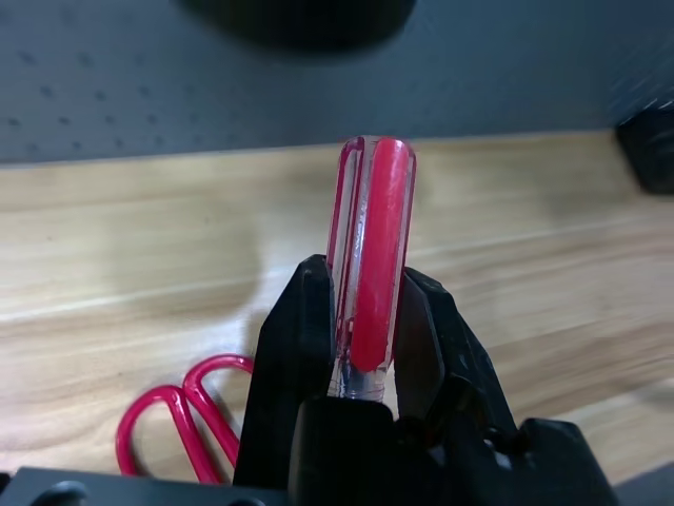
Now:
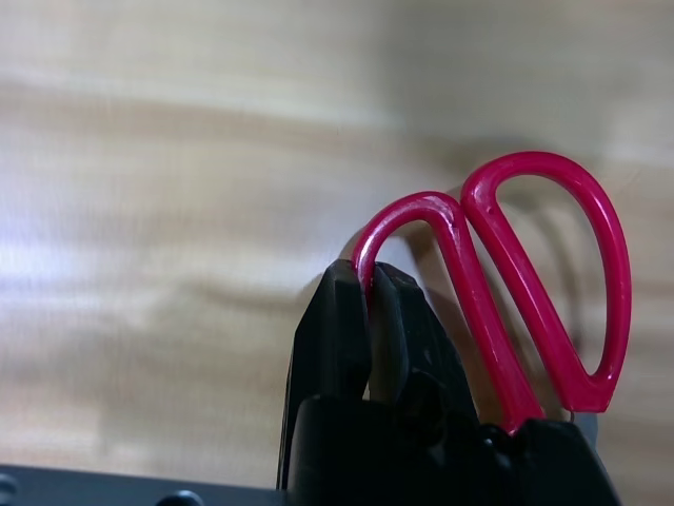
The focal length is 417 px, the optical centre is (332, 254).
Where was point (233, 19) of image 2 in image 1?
[21, 284]
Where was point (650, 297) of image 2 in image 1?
hidden
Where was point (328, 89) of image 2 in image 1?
[89, 310]
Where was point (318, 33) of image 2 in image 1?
[78, 279]
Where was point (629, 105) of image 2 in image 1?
[266, 272]
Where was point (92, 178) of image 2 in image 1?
out of view
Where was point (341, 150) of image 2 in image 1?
[103, 344]
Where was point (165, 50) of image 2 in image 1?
out of view
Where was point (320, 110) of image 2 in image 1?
[87, 324]
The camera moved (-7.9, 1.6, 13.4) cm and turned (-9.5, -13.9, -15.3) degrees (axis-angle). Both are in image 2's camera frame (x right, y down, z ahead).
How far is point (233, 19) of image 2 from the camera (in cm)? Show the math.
Same point in image 1: (21, 284)
Lens distortion: small
Corrected for the turn = (21, 284) rotated by (9.5, 13.9, 15.3) degrees = (164, 155)
Parallax in y = 155 - 19 = 136 px
Pixels from centre = 155 - 254 = -99 px
Depth = (focal length × move down - pixels from centre × move ahead) / parallax = (417 × 1.6 - (-99) × 13.4) / 136 = (667.2 - (-1326.6)) / 136 = 1993.8 / 136 = 14.7 cm
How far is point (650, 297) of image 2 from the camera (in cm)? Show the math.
Same point in image 1: hidden, so can't triangulate
Estimated depth ≈ 13.5 cm
